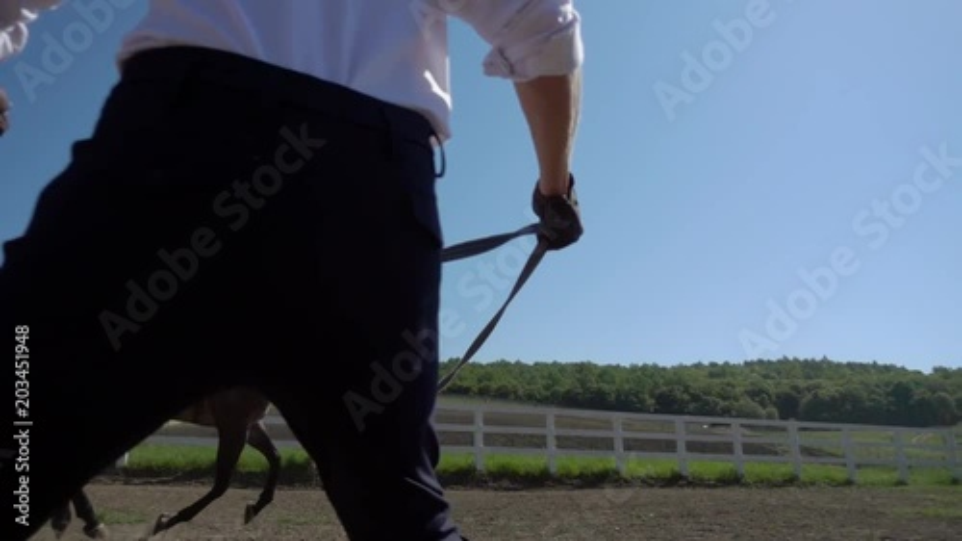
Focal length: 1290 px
<question>Is the separation between the spot at column 418, row 412 and the camera under 1 metre? Format: JSON</question>
<answer>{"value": false}</answer>
<question>Estimate how far the spot at column 387, row 224 lies from the person's waistband at column 276, row 89 in the physical scene. [m] Roughly is fine. Format: JSON</question>
<answer>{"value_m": 0.2}</answer>
<question>distance from camera to the person's waistband, in m? Roughly is fine. Format: JSON</question>
<answer>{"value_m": 1.5}</answer>
<question>Give me the depth of the spot at column 374, row 156. [m] Roughly is fine. Format: JSON</question>
<answer>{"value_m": 1.5}</answer>
<question>Depth reading at the spot at column 358, row 72, in m? Roughly is fine. Format: JSON</question>
<answer>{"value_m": 1.5}</answer>
<question>In this image, is the spot at column 387, row 224 over 2 metres away from the camera? Format: JSON</question>
<answer>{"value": false}</answer>
<question>Please estimate how far the spot at column 418, row 412 lies from the spot at column 358, row 72. [m] Roughly is fine. Format: JSON</question>
<answer>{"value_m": 0.4}</answer>
